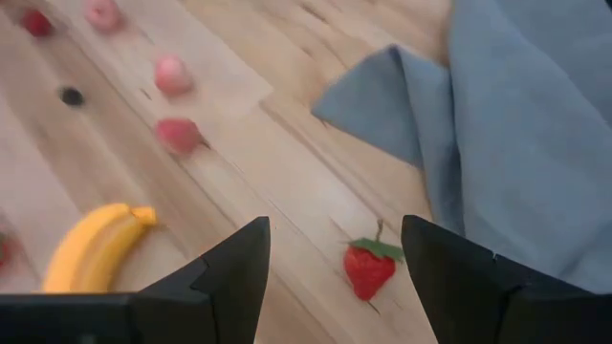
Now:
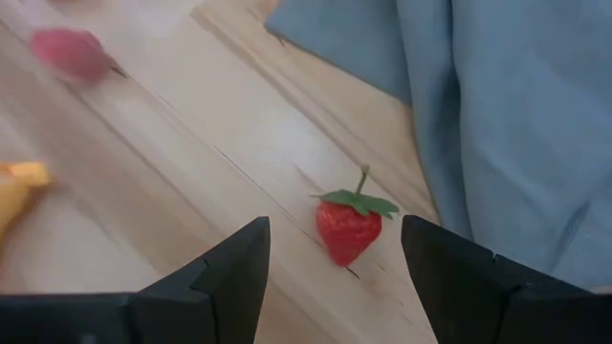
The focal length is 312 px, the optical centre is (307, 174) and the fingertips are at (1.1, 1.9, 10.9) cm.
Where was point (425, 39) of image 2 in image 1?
[432, 120]
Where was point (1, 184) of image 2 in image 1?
[128, 222]
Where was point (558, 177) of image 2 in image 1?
[546, 236]
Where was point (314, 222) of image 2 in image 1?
[343, 263]
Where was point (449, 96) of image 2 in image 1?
[454, 165]
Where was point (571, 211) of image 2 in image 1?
[559, 267]
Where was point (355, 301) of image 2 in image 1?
[374, 332]
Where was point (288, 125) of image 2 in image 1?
[326, 186]
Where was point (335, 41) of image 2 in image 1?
[364, 122]
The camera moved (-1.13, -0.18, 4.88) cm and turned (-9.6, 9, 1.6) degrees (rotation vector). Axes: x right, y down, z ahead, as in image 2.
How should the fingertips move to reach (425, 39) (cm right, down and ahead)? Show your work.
In image 1: (432, 120)
Lens distortion: small
With the camera's turn undone = (432, 120) rotated by (9.6, -9, -1.6) degrees = (380, 65)
Parallax in x = 380 - 425 = -45 px
Pixels from centre = 380 - 307 = 73 px
Depth = (focal length × move right - pixels from centre × move ahead) / parallax = (312 × (-1.13) - 73 × 4.88) / (-45) = (-352.56 - 356.24) / (-45) = -708.8 / (-45) = 15.8 cm
Right of the camera = (x - centre x) × depth / focal length = (425 - 307) × 15.8 / 312 = 6.0 cm
Down from the camera = (y - centre y) × depth / focal length = (39 - 174) × 15.8 / 312 = -6.8 cm
From the fingertips = (right, down, depth) - fingertips = (6.0, -6.8, 15.8) - (1.1, 1.9, 10.9) = (4.9, -8.7, 4.9) cm
Is that point where the fingertips would close? no
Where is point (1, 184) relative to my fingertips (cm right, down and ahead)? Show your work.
In image 1: (128, 222)
Lens distortion: small
With the camera's turn undone = (128, 222) rotated by (9.6, -9, -1.6) degrees = (60, 178)
Parallax in x = 60 - 1 = 59 px
Pixels from centre = 60 - 307 = -247 px
Depth = (focal length × move right - pixels from centre × move ahead) / parallax = (312 × (-1.13) - (-247) × 4.88) / 59 = (-352.56 - (-1205.36)) / 59 = 852.8 / 59 = 14.5 cm
Right of the camera ≈ -14.4 cm
Down from the camera ≈ 0.5 cm
From the fingertips = (right, down, depth) - fingertips = (-14.4, 0.5, 14.5) - (1.1, 1.9, 10.9) = (-15.5, -1.4, 3.6) cm
Is that point where the fingertips would close? no
